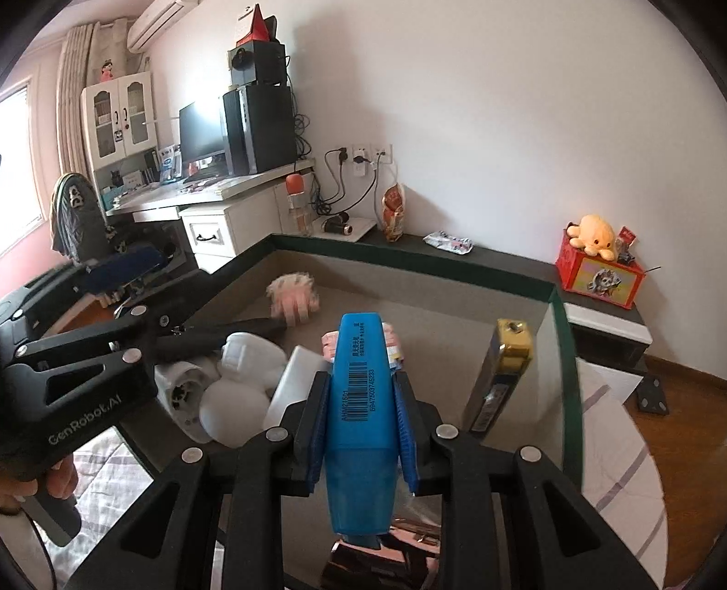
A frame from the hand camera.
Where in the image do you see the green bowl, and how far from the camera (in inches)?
This photo doesn't show any green bowl.
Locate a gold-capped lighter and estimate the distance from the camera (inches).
(502, 376), 4 inches
